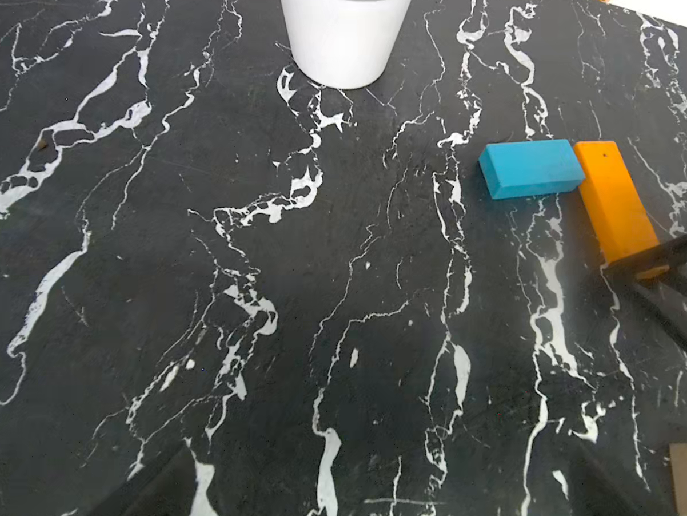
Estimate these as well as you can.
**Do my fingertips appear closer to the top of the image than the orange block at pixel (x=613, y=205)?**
No

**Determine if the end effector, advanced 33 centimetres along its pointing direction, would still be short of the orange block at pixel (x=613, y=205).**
No

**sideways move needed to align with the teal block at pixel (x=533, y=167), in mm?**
Right 93 millimetres

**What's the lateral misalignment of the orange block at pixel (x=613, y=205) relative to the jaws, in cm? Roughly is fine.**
Right 14 centimetres

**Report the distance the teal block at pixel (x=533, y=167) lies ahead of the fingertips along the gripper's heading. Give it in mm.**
168 millimetres

